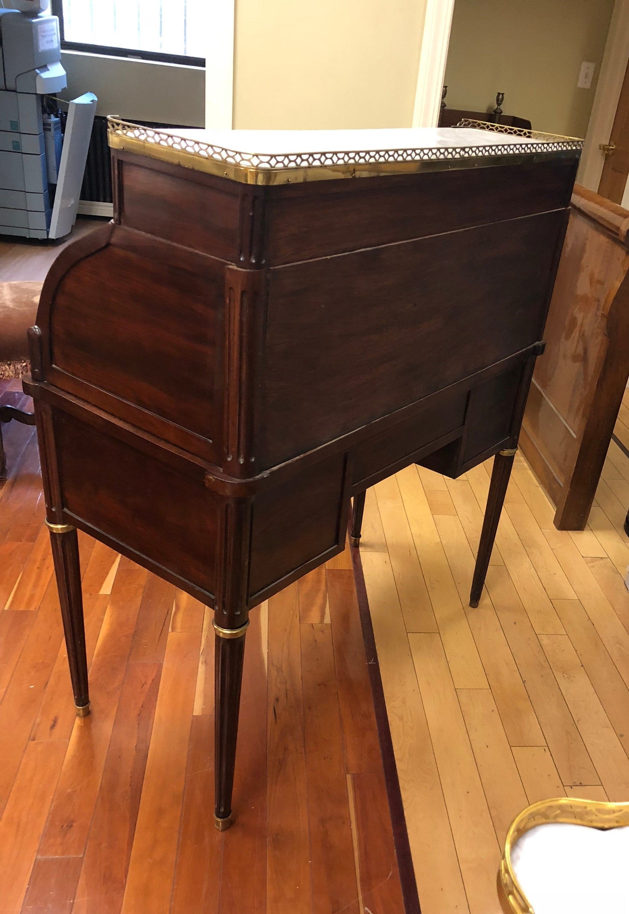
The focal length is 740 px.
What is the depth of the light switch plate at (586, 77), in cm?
484.4
